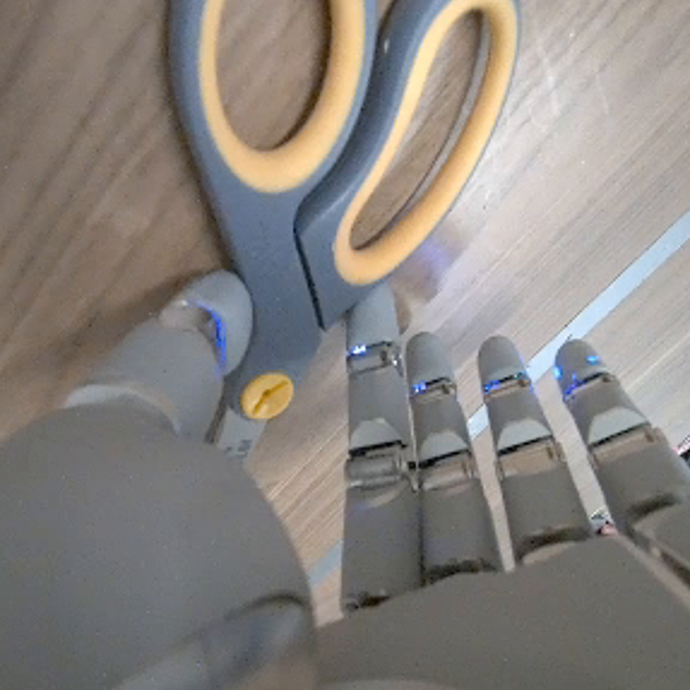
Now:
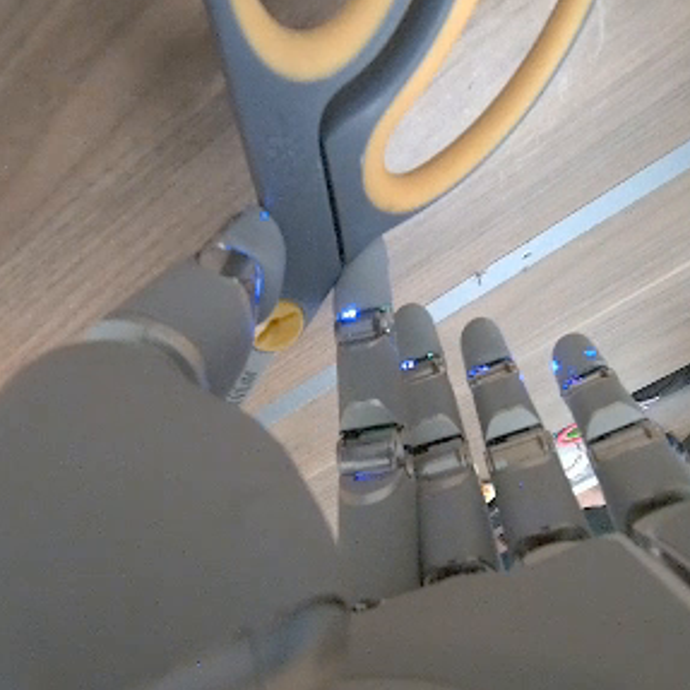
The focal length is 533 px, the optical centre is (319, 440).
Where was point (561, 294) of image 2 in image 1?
[610, 361]
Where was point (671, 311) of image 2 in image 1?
out of view
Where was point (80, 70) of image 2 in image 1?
[94, 312]
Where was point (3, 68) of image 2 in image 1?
[17, 333]
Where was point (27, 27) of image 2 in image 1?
[36, 290]
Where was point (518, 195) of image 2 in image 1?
[550, 287]
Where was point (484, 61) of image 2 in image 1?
[495, 179]
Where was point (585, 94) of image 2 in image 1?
[602, 177]
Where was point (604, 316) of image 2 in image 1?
[658, 366]
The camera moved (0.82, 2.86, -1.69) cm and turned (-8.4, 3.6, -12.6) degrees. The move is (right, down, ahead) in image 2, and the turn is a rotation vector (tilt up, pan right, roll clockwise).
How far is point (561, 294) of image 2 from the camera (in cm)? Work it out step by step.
In image 1: (610, 361)
Lens distortion: small, but non-square pixels can throw off triangulation
Estimated depth ~ 30.1 cm
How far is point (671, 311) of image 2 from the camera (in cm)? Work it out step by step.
In image 1: out of view, so can't triangulate
Estimated depth ~ 36.2 cm
